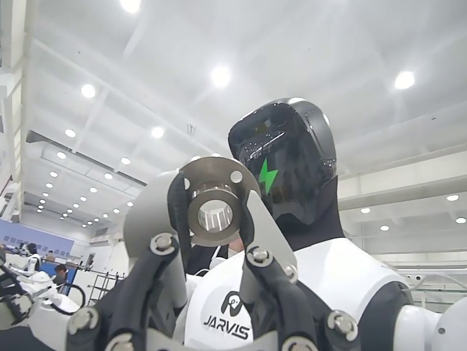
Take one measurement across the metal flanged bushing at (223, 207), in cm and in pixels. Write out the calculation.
Actual size ~ 5.0 cm
Opposite edges: (216, 156), (229, 242)
Size in pixels = sqrt((229 - 216)**2 + (242 - 156)**2) = 87 px
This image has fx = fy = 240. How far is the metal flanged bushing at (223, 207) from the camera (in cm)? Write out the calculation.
Depth = focal length * actual size / size in pixels = 240 * 5.0 / 87 = 13.8 cm
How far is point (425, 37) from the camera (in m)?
3.434
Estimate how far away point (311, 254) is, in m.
0.320
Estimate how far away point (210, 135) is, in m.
5.827
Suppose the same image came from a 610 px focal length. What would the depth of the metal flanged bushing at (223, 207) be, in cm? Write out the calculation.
Depth = focal length * actual size / size in pixels = 610 * 5.0 / 87 = 35.1 cm
